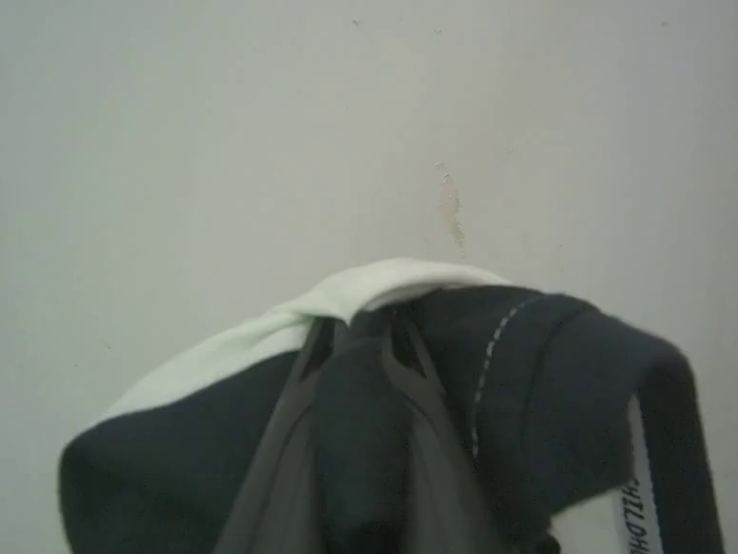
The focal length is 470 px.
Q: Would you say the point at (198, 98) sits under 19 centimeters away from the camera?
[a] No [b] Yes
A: a
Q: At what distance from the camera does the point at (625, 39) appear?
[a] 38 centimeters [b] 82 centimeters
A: a
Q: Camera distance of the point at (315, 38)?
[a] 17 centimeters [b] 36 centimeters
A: b
